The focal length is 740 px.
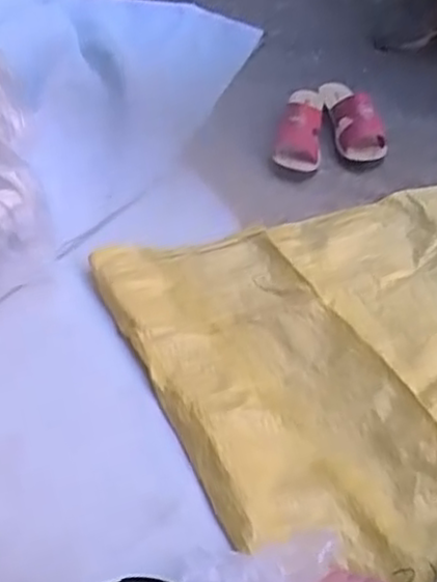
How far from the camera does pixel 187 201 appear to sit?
1.245m

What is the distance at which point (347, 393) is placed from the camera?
957 mm

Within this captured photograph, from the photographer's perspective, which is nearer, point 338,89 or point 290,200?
point 290,200

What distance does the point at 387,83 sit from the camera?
1616mm

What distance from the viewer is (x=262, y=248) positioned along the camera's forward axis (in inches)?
46.07

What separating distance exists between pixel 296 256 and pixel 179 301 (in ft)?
0.665

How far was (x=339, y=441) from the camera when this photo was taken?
927mm

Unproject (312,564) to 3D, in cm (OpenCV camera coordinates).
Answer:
(9.3, 26.8, 70.3)

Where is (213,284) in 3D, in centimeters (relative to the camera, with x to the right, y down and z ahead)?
(-1.0, -0.5, 111.6)

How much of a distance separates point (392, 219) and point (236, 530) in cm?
63.2

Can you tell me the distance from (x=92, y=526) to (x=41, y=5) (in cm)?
115.9

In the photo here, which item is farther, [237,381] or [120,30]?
[120,30]

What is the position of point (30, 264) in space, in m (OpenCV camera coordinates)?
(-0.261, -0.035, 1.030)

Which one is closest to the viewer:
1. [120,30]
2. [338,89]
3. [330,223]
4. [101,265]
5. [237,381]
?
[237,381]

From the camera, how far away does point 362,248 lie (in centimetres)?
120.3

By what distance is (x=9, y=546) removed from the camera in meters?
0.864

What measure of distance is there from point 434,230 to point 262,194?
28.3 centimetres

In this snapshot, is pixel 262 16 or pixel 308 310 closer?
pixel 308 310

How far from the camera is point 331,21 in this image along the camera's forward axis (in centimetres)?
179.5

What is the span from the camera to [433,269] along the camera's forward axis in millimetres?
1183

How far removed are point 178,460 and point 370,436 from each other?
0.789 ft

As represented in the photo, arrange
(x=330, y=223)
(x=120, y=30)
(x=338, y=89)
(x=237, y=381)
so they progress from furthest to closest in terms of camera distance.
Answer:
(x=120, y=30), (x=338, y=89), (x=330, y=223), (x=237, y=381)

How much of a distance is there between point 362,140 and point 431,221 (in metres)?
0.201
